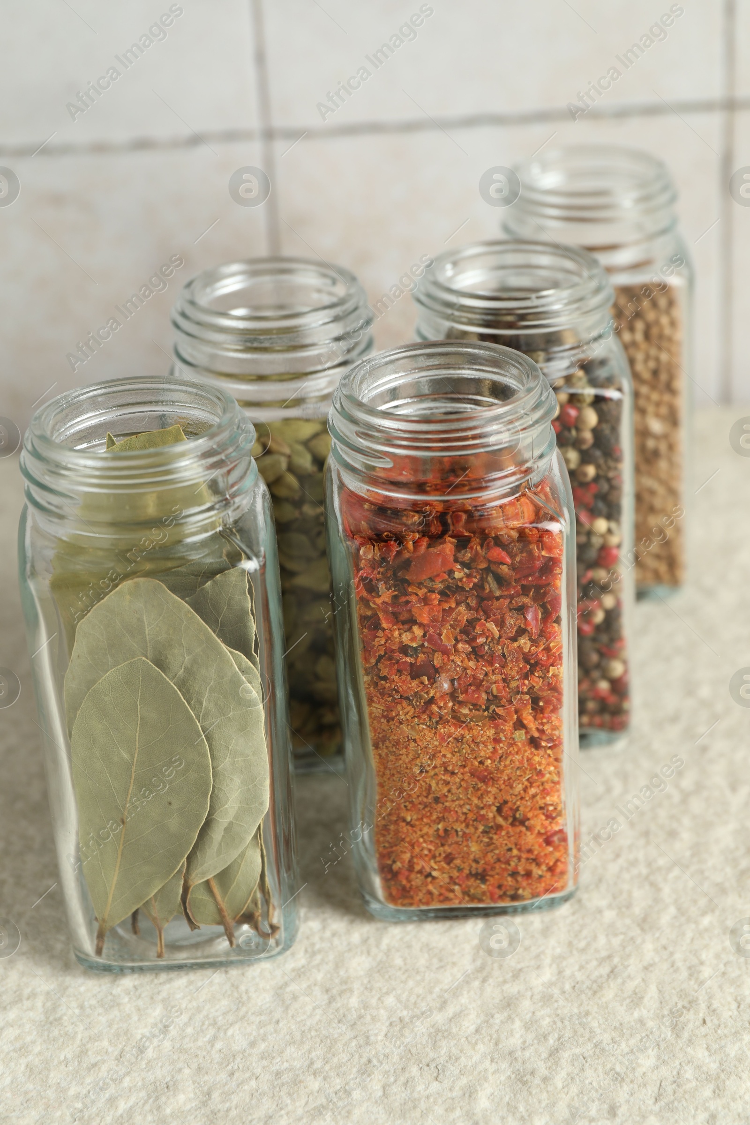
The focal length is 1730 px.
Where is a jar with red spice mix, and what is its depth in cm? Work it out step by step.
Location: (457, 629)
Edge pixels: (438, 346), (470, 912)
Size in the image = √((470 − 438)² + (912 − 346)²) = 567 px
Actual size ≈ 10.6 cm
Depth = focal length × actual size ÷ size in the image = 1730 × 10.6 ÷ 567 = 32.3 cm
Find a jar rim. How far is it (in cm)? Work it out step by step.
Location: (137, 468)
Edge pixels: (23, 453), (254, 434)
Size in the image = √((254 − 23)² + (453 − 434)²) = 232 px
Actual size ≈ 4.2 cm
Depth = focal length × actual size ÷ size in the image = 1730 × 4.2 ÷ 232 = 31.3 cm
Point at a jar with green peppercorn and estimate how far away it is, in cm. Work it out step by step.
Location: (289, 411)
Edge pixels: (266, 258), (325, 766)
Size in the image = √((325 − 266)² + (766 − 258)²) = 511 px
Actual size ≈ 10.7 cm
Depth = focal length × actual size ÷ size in the image = 1730 × 10.7 ÷ 511 = 36.2 cm
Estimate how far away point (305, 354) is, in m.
0.357
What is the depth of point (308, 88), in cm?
48.2
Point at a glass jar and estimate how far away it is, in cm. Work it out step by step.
Location: (159, 675)
Edge pixels: (131, 383), (186, 963)
Size in the image = √((186 − 131)² + (963 − 383)²) = 583 px
Actual size ≈ 10.8 cm
Depth = focal length × actual size ÷ size in the image = 1730 × 10.8 ÷ 583 = 32.0 cm
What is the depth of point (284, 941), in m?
0.343
